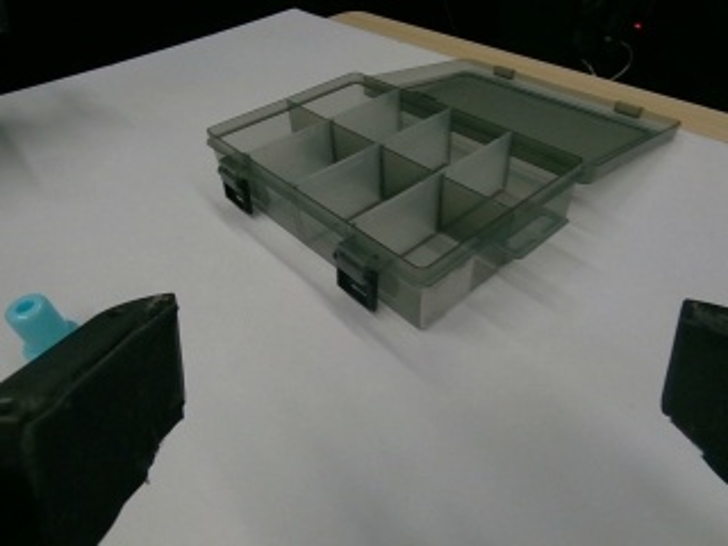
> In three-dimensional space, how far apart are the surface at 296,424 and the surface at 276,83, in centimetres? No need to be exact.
37 cm
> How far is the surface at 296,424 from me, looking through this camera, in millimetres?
209 mm or so.
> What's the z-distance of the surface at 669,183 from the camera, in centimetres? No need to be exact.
It's about 31 cm away.
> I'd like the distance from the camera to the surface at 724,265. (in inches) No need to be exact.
Roughly 10 in.
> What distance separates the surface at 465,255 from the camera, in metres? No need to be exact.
That's 0.22 m.
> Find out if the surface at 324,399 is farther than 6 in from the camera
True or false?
true
